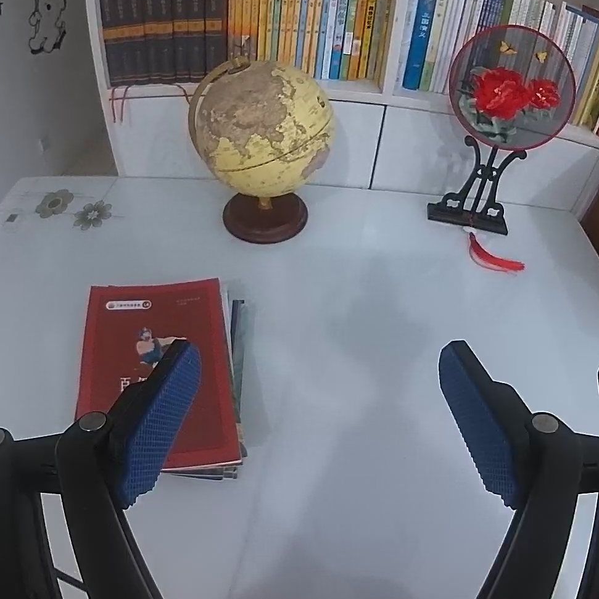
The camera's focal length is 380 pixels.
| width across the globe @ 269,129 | 18 cm |
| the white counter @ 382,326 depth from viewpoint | 49 cm |
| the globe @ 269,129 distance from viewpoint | 43 cm |
